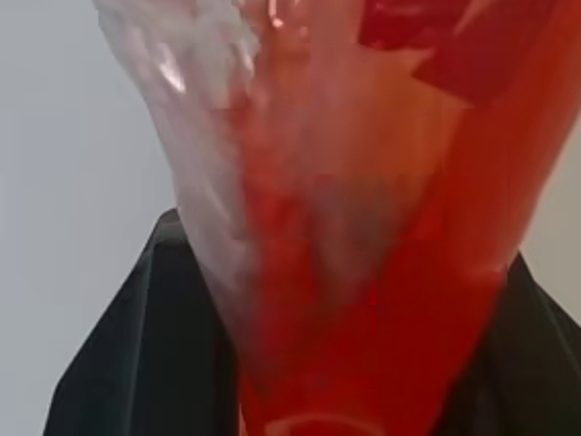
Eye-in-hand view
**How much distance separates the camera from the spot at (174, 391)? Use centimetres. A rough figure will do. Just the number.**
6

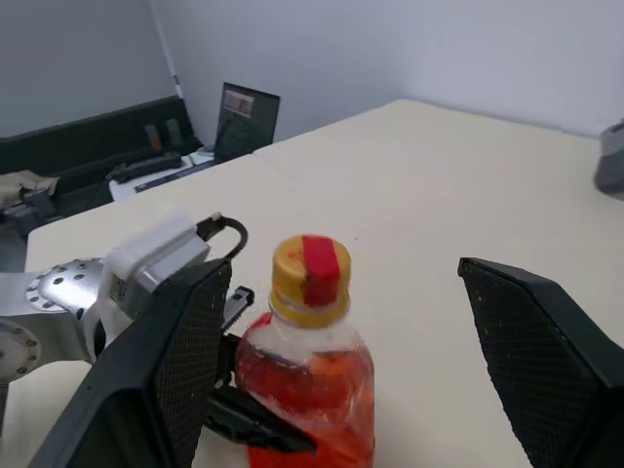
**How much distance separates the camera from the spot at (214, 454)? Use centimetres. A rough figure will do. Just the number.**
26

